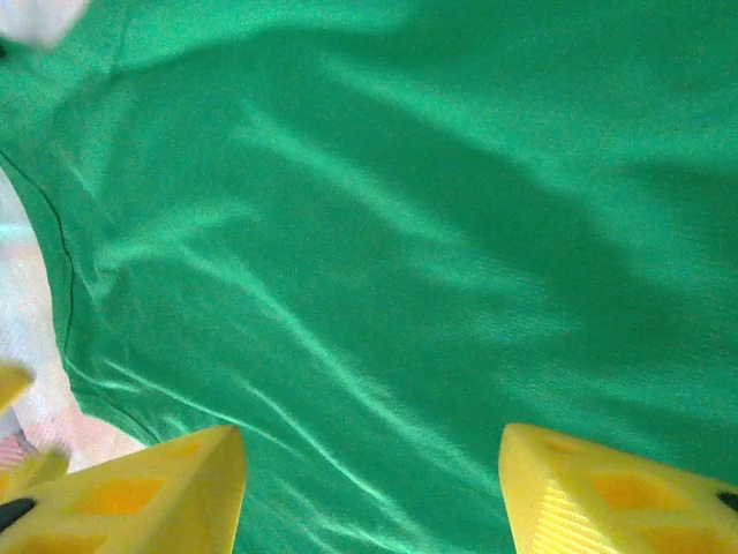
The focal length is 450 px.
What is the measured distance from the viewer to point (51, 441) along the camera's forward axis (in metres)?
0.572

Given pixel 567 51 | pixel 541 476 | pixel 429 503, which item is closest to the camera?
pixel 541 476

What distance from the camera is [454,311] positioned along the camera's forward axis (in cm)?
13.6

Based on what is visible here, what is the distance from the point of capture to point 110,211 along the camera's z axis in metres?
0.251

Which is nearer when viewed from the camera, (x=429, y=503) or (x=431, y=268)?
(x=431, y=268)

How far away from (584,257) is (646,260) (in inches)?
0.51

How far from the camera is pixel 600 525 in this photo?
56 mm

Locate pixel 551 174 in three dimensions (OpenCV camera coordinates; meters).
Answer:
(0.045, -0.025, 0.107)

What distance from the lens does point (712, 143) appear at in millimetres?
88

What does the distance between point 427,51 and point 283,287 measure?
0.102m

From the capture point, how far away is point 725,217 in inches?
3.54

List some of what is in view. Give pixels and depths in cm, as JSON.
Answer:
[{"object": "green cloth", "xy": [404, 231], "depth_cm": 13.8}]

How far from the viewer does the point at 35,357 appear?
0.475m

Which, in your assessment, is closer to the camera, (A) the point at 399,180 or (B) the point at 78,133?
(A) the point at 399,180

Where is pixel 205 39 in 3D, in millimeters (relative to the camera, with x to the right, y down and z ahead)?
(-57, -86, 163)

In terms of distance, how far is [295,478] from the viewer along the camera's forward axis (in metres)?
0.222

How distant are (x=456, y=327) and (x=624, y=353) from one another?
0.045m

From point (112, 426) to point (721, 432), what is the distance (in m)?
0.422
